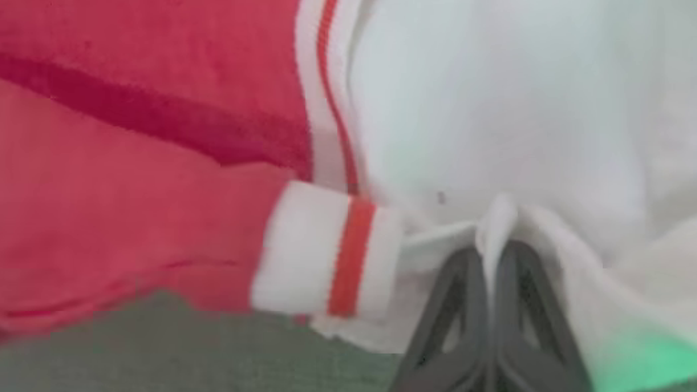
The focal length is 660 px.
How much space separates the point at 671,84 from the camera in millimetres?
108

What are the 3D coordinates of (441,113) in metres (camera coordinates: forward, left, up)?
(0.115, -0.016, 0.015)

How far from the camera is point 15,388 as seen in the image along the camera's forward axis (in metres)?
0.182

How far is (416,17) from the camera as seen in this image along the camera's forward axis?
118mm

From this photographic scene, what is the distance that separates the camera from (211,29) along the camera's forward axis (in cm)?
14.5

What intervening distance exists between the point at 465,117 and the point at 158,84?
0.071 metres

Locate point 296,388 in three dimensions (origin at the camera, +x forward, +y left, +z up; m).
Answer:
(0.150, 0.011, -0.042)

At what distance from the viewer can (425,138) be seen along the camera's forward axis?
116mm

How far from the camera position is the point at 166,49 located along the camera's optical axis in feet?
0.488

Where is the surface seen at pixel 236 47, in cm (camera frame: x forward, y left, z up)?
(14.3, 2.3, 3.1)

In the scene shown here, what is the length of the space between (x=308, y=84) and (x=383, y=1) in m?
0.024

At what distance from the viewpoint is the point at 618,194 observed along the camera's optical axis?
0.348 feet

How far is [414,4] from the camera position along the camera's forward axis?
0.118m

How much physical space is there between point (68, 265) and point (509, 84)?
0.320 feet

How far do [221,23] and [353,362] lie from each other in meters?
0.077

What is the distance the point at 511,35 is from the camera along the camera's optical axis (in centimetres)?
10.7
